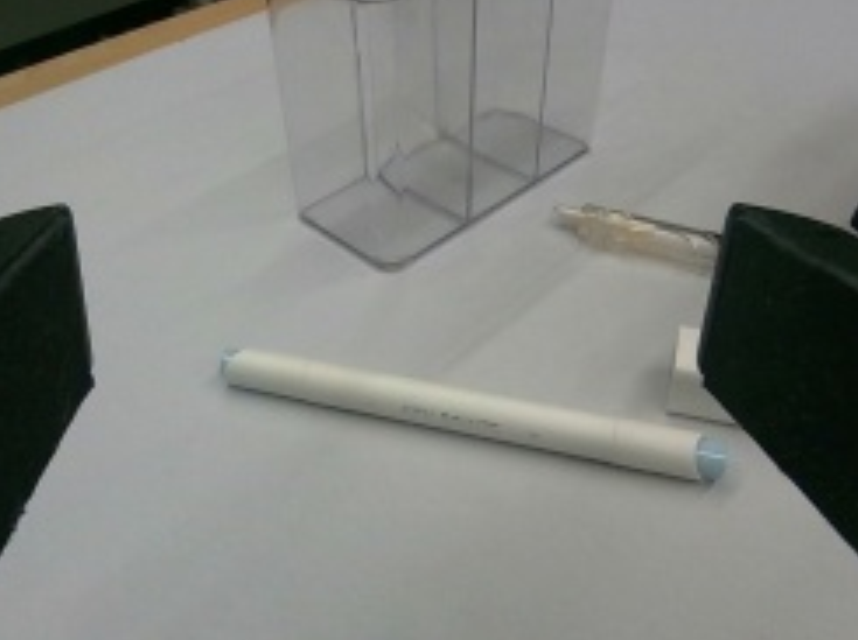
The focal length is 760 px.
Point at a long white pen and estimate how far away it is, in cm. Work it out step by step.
Location: (649, 445)
Opposite edges: (221, 361), (722, 461)
Size in pixels = sqrt((722 - 221)^2 + (461 - 361)^2) = 511 px
Physical size: about 14.6 cm
Depth = focal length * physical size / size in pixels = 760 * 14.6 / 511 = 21.7 cm
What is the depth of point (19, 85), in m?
0.497
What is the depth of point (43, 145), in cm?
39.3
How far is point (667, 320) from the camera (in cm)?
25.3
